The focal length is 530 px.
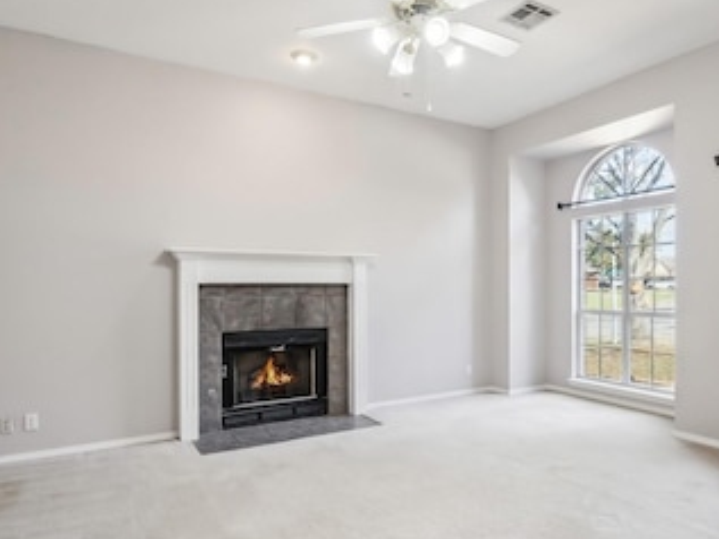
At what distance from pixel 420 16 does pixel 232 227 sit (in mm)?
2634

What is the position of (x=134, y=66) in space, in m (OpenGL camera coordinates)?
(-1.70, 1.57, -4.42)

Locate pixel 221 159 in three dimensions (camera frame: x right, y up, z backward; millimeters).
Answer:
(-1131, 925, -4719)

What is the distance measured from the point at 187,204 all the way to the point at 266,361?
1.55m

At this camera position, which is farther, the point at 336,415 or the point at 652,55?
the point at 336,415

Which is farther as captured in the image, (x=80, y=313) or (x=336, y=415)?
(x=336, y=415)

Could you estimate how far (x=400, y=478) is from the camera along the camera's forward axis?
3324 millimetres

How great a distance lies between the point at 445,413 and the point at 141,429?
104 inches

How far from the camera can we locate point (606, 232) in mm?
5608

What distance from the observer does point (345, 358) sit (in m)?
5.16

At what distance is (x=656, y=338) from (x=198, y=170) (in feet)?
15.1

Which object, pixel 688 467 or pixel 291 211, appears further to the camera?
pixel 291 211

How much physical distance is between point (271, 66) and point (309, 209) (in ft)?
4.17

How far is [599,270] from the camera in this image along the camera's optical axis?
5.65 meters

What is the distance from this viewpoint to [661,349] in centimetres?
495

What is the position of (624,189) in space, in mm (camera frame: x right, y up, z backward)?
(2896, 854, -5404)

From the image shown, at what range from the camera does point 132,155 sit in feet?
14.4

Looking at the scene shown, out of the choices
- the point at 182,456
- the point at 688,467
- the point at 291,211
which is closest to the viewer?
the point at 688,467

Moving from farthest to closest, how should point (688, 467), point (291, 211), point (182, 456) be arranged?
point (291, 211) → point (182, 456) → point (688, 467)

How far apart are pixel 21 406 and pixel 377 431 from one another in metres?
2.60

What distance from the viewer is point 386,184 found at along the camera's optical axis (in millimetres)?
5498

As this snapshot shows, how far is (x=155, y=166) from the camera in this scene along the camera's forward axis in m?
4.47

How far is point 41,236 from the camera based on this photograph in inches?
162
